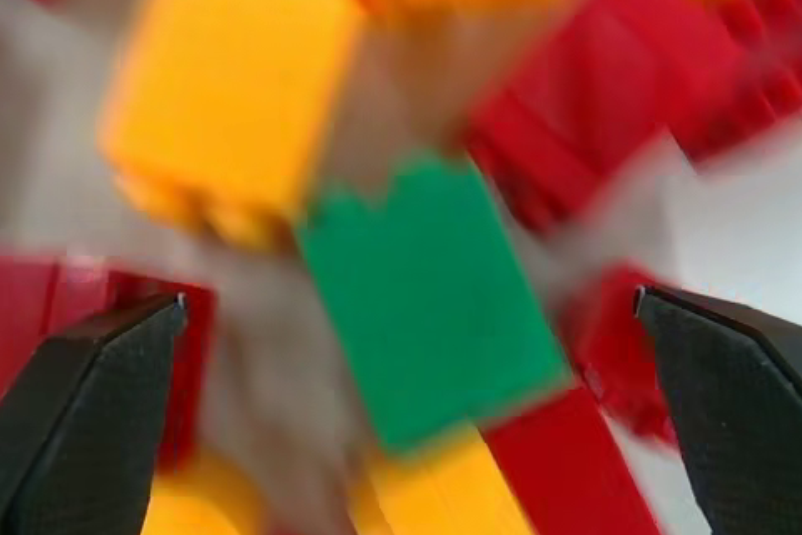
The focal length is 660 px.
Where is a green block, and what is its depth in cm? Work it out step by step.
Position in the image: (430, 301)
Endpoints: (388, 196), (480, 418)
Apparent size = √((480 − 388)² + (418 − 196)²) = 240 px
Actual size ≈ 3.8 cm
Depth = focal length × actual size / apparent size = 660 × 3.8 / 240 = 10.4 cm
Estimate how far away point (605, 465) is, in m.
0.110
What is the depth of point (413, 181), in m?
0.107
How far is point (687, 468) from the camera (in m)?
0.090
